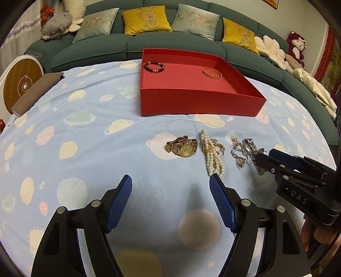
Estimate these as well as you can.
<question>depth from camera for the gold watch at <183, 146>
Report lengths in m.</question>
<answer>0.161 m</answer>
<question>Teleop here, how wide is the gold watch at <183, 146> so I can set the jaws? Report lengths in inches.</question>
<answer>1.4 in</answer>
